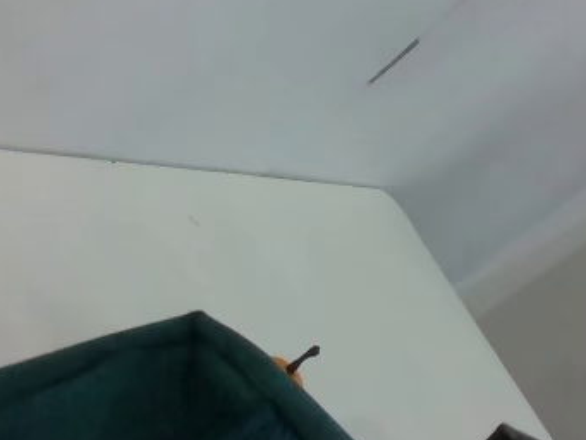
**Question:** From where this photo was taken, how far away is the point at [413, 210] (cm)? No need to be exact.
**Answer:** Its depth is about 101 cm.

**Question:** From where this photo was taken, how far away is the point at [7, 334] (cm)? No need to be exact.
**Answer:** Its depth is about 46 cm.

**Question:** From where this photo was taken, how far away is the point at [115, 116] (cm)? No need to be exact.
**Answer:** Its depth is about 57 cm.

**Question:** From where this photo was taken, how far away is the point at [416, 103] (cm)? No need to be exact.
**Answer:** Its depth is about 78 cm.

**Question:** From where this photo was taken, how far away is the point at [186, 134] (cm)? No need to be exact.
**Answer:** Its depth is about 64 cm.

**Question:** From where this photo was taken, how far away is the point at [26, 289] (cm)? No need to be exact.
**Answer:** Its depth is about 49 cm.

